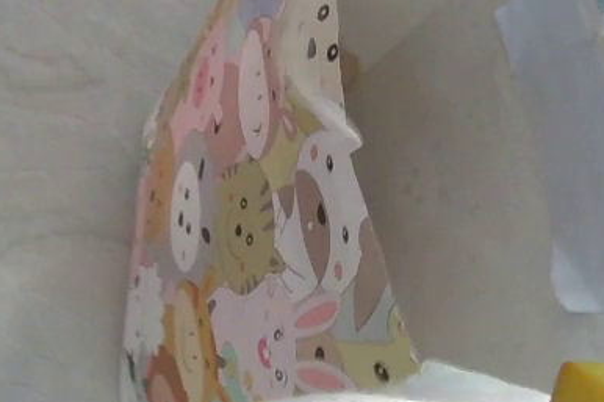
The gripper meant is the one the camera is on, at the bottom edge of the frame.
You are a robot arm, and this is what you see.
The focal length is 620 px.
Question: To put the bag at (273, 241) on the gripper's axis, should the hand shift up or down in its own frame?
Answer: down

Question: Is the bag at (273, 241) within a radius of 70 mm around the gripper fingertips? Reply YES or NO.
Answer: NO

